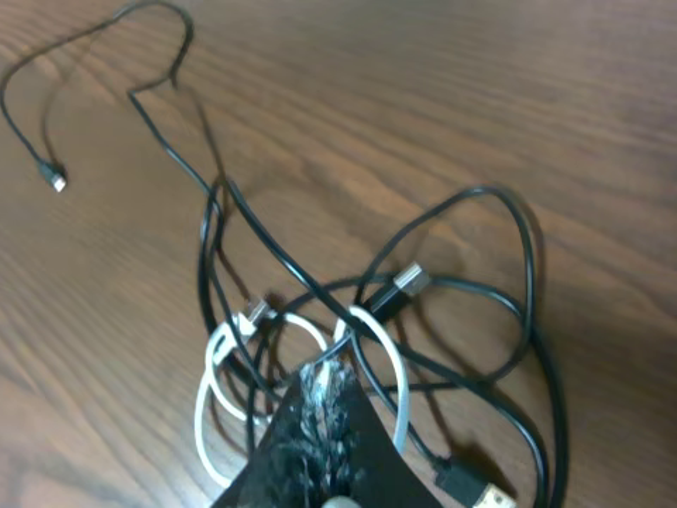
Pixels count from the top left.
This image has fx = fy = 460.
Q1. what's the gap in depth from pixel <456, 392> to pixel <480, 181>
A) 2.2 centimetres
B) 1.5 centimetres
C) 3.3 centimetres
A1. C

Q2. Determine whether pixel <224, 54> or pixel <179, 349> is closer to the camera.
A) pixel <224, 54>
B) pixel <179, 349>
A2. B

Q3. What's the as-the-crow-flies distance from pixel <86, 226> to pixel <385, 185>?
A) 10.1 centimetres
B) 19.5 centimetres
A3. B

